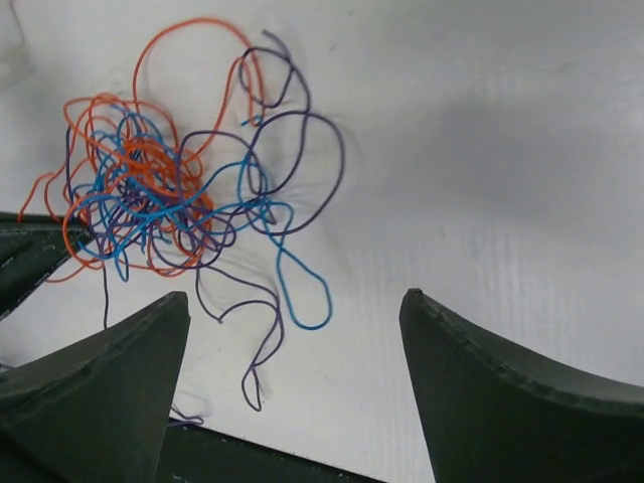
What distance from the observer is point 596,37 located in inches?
6.46

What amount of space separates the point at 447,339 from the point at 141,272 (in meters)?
0.281

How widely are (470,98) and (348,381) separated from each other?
0.570ft

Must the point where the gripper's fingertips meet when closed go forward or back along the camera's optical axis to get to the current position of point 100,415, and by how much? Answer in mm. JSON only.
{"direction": "back", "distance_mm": 69}

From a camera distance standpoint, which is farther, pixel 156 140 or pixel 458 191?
pixel 156 140

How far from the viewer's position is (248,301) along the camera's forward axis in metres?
0.284

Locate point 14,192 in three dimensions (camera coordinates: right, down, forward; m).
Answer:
(-0.281, -0.045, 0.380)

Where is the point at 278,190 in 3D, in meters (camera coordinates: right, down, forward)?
(-0.025, -0.029, 0.248)

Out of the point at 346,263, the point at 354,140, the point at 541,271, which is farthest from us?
the point at 346,263

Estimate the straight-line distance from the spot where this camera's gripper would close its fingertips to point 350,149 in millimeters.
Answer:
100

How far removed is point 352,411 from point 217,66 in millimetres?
221

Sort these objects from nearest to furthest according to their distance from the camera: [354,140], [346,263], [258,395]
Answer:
[354,140], [346,263], [258,395]

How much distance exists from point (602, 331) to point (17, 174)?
1.441 feet

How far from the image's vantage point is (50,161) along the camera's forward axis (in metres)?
0.339

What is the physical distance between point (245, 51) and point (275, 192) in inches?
3.03

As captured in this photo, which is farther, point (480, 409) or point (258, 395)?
point (258, 395)

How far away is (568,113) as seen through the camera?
0.175m

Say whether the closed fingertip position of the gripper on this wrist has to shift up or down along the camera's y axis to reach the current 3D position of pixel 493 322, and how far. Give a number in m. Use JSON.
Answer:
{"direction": "down", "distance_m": 0.020}

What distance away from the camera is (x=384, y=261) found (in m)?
0.231

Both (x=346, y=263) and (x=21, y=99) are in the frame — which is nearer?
(x=346, y=263)

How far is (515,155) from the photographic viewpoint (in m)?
0.188

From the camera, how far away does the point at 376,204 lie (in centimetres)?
22.3

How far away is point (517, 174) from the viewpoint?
0.190m

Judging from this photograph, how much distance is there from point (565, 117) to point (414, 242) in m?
0.083

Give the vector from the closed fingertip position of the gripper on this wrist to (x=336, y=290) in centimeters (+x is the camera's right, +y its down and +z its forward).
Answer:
(1.8, 0.9, 10.2)

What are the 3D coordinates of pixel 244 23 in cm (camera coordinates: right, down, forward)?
(-4.1, -11.4, 22.5)

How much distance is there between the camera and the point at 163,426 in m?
0.119
